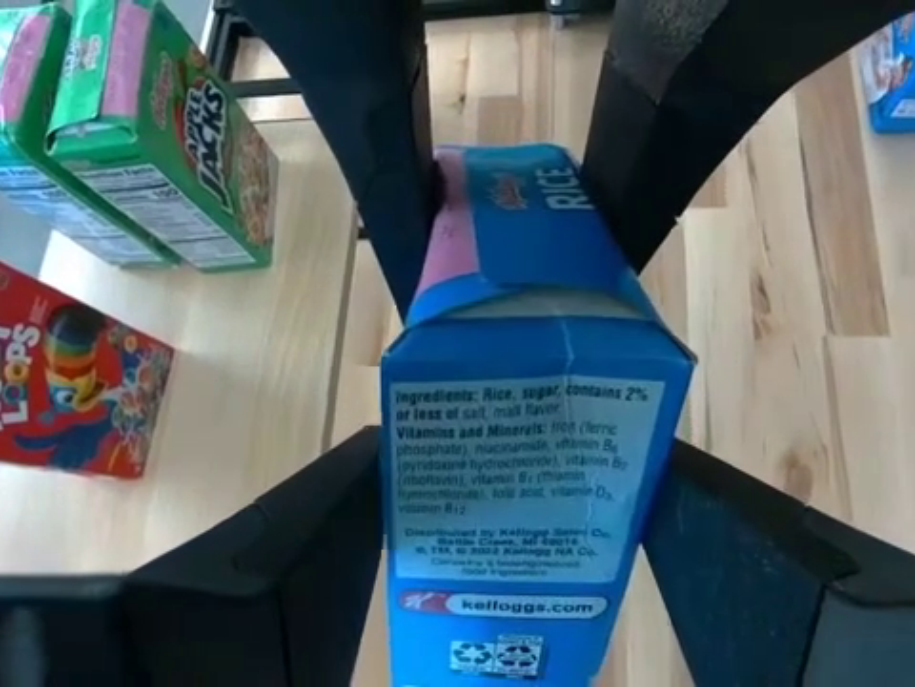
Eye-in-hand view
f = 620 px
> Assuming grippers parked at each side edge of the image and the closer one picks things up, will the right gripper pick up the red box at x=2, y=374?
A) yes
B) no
B
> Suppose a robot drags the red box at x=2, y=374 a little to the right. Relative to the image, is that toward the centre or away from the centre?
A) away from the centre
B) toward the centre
B
